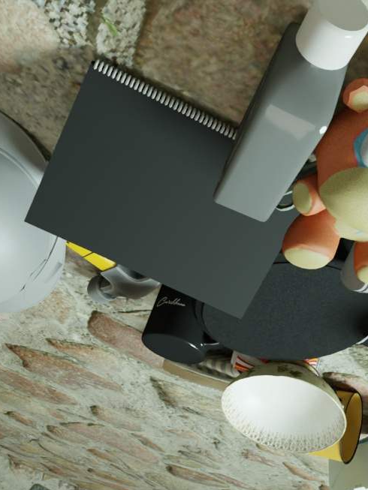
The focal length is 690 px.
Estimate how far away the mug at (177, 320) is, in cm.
81.3
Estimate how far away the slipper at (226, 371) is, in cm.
93.8
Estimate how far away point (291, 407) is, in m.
0.780
